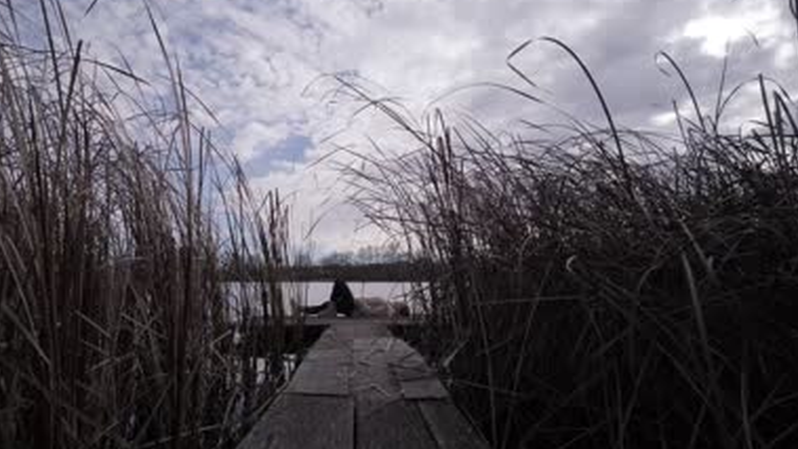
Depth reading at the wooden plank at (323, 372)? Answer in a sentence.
The estimated depth of the wooden plank at (323, 372) from the camera is 7.0 feet.
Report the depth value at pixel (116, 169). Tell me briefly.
The scene depth at pixel (116, 169) is 6.7 feet.
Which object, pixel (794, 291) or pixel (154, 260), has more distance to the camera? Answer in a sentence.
Of pixel (794, 291) and pixel (154, 260), the more distant from the viewpoint is pixel (154, 260).
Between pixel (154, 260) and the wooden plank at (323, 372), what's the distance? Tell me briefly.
Pixel (154, 260) and the wooden plank at (323, 372) are 2.6 feet apart.
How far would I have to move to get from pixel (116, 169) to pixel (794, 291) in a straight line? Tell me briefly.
The distance of pixel (116, 169) from pixel (794, 291) is about 7.0 feet.
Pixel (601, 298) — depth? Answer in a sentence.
The estimated depth of pixel (601, 298) from the camera is 4.8 feet.
